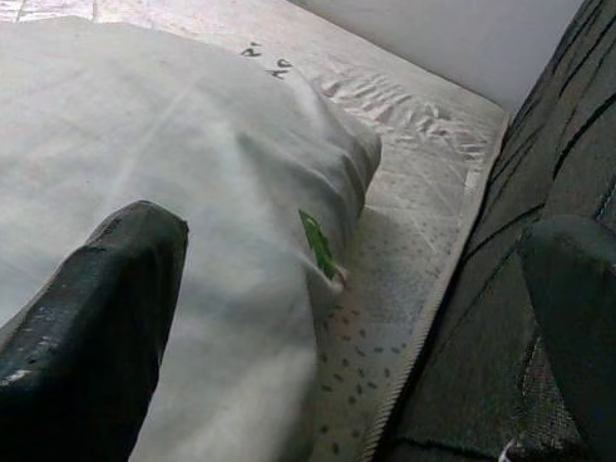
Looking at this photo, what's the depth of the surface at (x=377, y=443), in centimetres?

Roughly 35.6 cm from the viewpoint.

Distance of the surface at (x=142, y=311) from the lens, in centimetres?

7.7 cm, roughly.

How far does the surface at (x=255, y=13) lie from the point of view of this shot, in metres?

1.158 m or so.

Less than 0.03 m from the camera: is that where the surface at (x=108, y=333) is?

no

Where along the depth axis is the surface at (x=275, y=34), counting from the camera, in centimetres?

About 107.7 cm.

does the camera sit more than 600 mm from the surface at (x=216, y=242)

no

